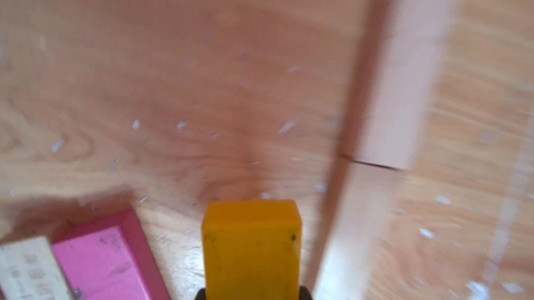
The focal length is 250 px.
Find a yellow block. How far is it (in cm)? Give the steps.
Pixel: (250, 232)
Edge pixels: (206, 289), (298, 286)
Span in pixels = √((298 − 206)² + (289 − 286)²) = 92 px
Actual span ≈ 2.9 cm
Distance from the camera = focal length × actual span ÷ span in pixels = 250 × 2.9 ÷ 92 = 7.9 cm
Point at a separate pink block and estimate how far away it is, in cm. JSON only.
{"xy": [104, 256], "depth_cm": 10.4}
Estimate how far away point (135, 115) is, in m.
0.106
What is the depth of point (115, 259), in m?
0.105
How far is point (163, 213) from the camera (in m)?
0.117
